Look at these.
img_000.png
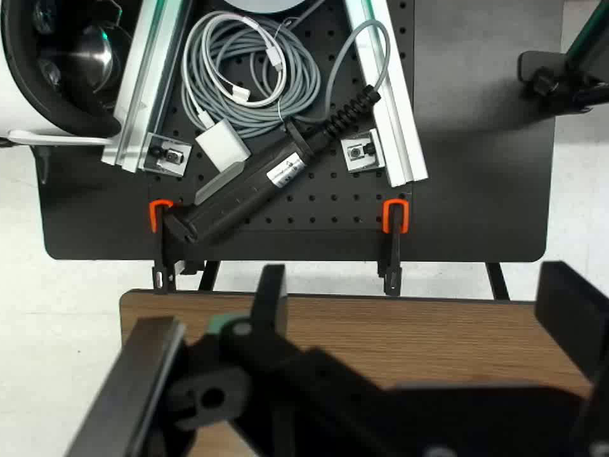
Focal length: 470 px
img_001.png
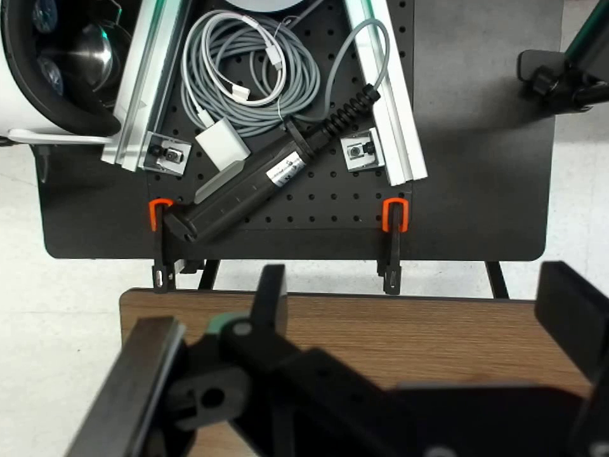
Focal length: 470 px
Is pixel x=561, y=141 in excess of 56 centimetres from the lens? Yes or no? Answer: yes
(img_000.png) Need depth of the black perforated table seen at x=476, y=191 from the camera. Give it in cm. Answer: 52.4
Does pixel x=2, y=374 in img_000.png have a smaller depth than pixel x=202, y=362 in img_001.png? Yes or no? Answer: no
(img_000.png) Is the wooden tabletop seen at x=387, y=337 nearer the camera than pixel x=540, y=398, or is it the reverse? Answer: pixel x=540, y=398
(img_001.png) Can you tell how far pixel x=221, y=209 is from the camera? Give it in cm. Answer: 51.5
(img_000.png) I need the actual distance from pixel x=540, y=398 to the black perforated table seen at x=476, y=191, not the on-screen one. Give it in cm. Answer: 46.6
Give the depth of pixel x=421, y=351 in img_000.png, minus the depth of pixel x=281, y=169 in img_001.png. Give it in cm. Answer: 11.9
